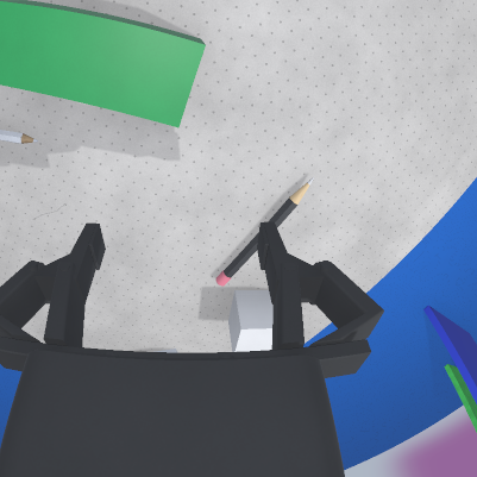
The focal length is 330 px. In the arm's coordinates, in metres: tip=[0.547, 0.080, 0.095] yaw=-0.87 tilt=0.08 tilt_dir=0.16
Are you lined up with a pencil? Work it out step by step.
Pencil: at (252, 243)
Spot straight below the gripper: (180, 175)
Error right in the image ≈ 0.048 m
Error up in the image ≈ -0.051 m
Image right, in the arm's axes = (cos(yaw), sin(yaw)) = (cos(-0.87), sin(-0.87)) = (0.645, -0.764)
Image up, in the arm's axes = (-sin(yaw), cos(yaw)) = (0.764, 0.645)
Move = error right * image right + error up * image up = 0.048 * (0.645, -0.764) + (-0.051) * (0.764, 0.645) = (-0.008, -0.070) m
Target = tip + move = (0.547, 0.080) + (-0.008, -0.070) = (0.539, 0.010) m
Distance to move = sqrt((-0.008)^2 + (-0.070)^2) = 0.070 m
Lined up (within 0.02 m)? 0.070 >= 0.02, so no
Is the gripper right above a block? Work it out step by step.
Block: at (85, 57)
Spot straight below the gripper: (180, 175)
Error right in the image ≈ -0.037 m
Error up in the image ≈ 0.081 m
Image right, in the arm's axes = (cos(yaw), sin(yaw)) = (cos(-0.87), sin(-0.87)) = (0.645, -0.764)
Image up, in the arm's axes = (-sin(yaw), cos(yaw)) = (0.764, 0.645)
Move = error right * image right + error up * image up = -0.037 * (0.645, -0.764) + 0.081 * (0.764, 0.645) = (0.038, 0.081) m
Target = tip + move = (0.547, 0.080) + (0.038, 0.081) = (0.585, 0.161) m
Distance to move = sqrt(0.038^2 + 0.081^2) = 0.089 m
Lined up (within 0.02 m)? 0.089 >= 0.02, so no
